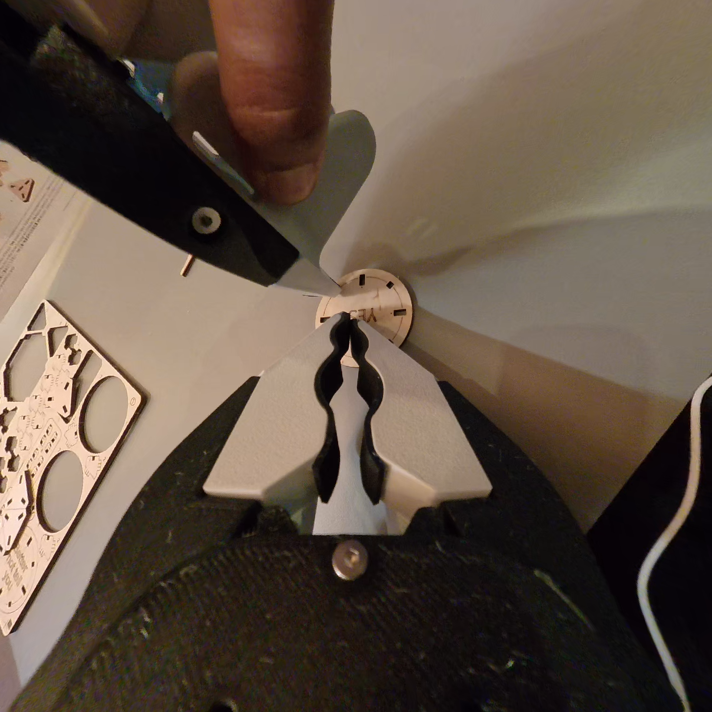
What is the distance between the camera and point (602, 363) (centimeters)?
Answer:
11.5
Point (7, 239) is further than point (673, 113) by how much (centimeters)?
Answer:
14.1
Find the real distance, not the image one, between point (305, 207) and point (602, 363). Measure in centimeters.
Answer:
12.3
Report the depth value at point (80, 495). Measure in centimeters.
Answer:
20.3
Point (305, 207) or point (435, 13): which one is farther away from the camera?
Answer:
point (435, 13)
